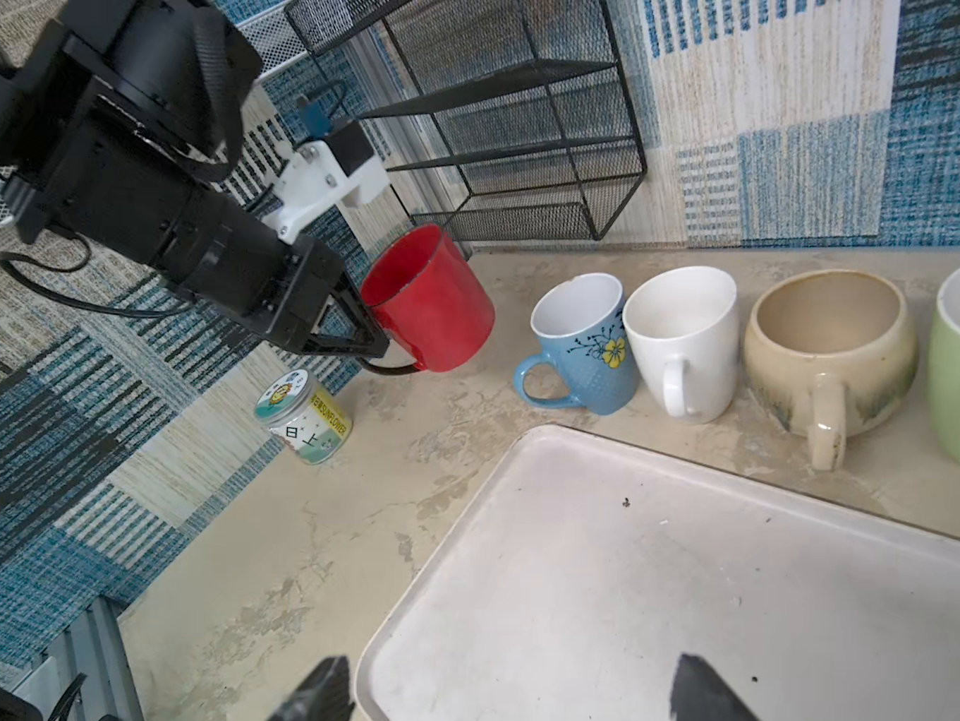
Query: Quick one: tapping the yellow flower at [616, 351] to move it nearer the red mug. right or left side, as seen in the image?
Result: right
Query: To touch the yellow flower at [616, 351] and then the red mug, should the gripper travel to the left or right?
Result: left
